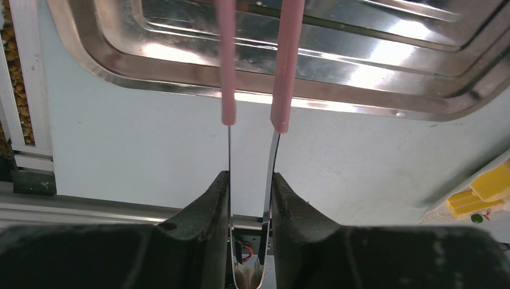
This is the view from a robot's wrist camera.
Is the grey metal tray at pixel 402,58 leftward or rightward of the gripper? Right.
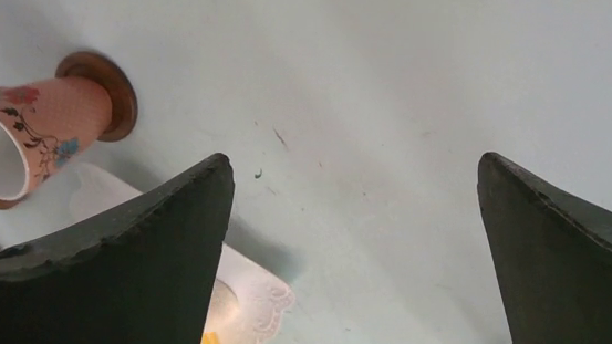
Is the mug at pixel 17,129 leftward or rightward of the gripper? Left.
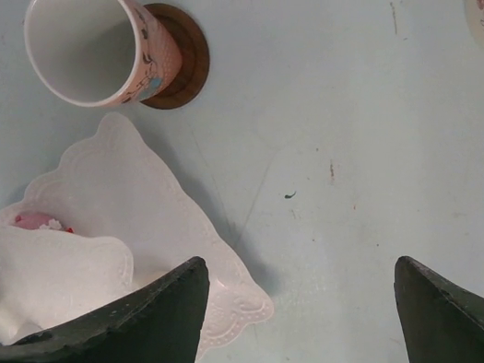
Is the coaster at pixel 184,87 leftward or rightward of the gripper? Left.
